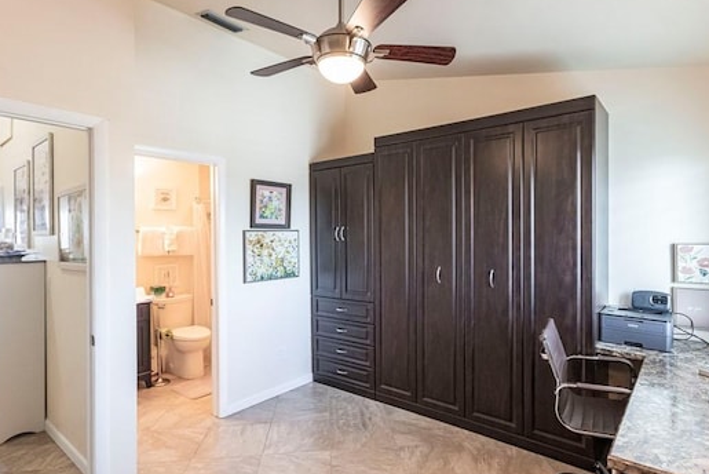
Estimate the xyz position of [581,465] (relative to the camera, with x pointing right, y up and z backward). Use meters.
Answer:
(1.46, -1.47, -2.57)

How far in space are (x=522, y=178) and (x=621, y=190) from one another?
801mm

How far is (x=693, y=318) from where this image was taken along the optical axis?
2775 millimetres

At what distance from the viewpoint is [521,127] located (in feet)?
9.36

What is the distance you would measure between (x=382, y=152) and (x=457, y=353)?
5.98 ft

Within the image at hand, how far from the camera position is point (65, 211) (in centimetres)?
303

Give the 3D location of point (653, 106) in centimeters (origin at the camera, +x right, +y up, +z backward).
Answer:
(210, 91, -288)

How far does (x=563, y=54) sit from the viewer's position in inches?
114

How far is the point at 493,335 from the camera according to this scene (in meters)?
2.99

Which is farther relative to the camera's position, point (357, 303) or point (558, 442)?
point (357, 303)

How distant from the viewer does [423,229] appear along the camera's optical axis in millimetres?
3391

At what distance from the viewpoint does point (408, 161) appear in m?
3.49

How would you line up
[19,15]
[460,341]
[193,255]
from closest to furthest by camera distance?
[19,15], [460,341], [193,255]

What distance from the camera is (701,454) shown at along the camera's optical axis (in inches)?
49.9

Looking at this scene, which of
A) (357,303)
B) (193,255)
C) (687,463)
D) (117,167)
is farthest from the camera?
(193,255)

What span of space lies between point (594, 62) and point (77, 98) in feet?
10.7

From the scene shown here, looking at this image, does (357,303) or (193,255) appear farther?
(193,255)

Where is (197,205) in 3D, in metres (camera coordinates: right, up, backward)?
(-1.82, 0.35, -4.86)

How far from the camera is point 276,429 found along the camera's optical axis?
10.6ft

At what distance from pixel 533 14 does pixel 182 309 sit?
4297 millimetres

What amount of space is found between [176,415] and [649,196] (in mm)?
4076

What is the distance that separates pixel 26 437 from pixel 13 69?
2.73 m

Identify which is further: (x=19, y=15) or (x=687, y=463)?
(x=19, y=15)
